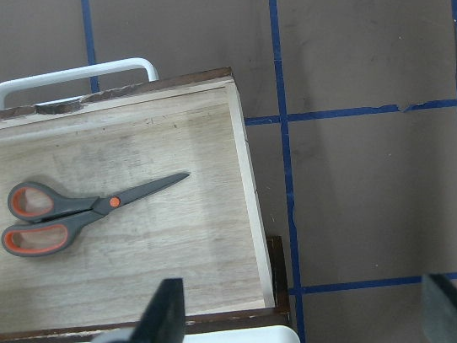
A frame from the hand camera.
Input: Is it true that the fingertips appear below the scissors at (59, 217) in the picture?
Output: yes
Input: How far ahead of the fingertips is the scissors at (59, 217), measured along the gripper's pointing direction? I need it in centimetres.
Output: 24.2
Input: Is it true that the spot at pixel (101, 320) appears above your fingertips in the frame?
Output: no
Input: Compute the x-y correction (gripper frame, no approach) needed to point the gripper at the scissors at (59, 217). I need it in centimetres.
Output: 23.3 to the left; 4.3 down
